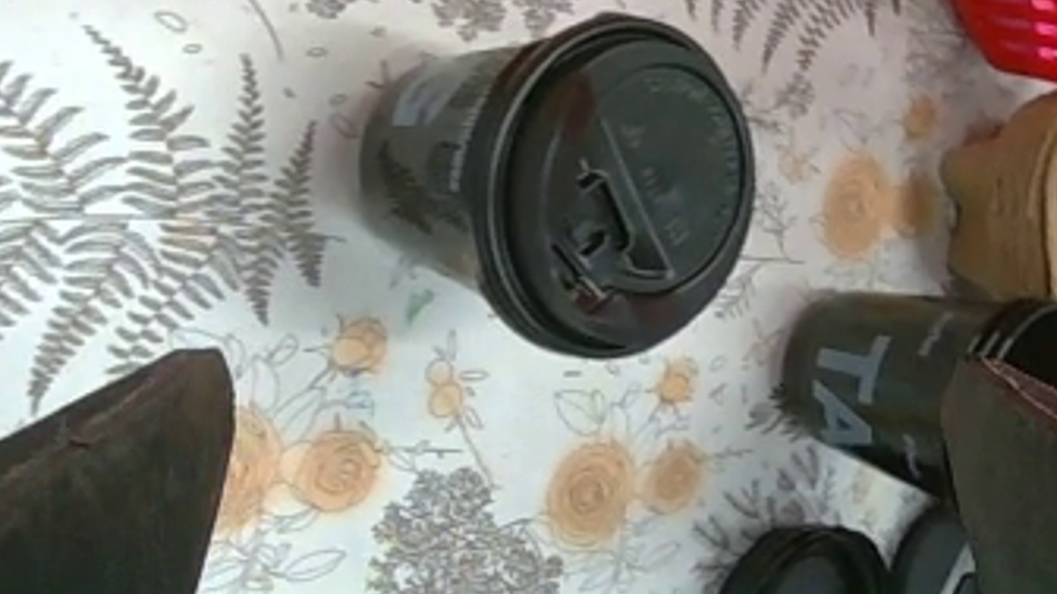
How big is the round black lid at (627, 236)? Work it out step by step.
True span: about 8.4 cm
Edge pixels: (627, 20), (627, 353)
Span in pixels = 353 - 20 = 333 px
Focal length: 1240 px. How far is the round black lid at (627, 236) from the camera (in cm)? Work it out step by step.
Distance = focal length * true span / span in pixels = 1240 * 8.4 / 333 = 31.3 cm
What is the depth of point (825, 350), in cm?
48.5
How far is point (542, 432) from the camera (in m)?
0.436
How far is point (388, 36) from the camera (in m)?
0.375
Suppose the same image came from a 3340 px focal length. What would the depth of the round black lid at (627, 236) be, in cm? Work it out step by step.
Distance = focal length * true span / span in pixels = 3340 * 8.4 / 333 = 84.3 cm
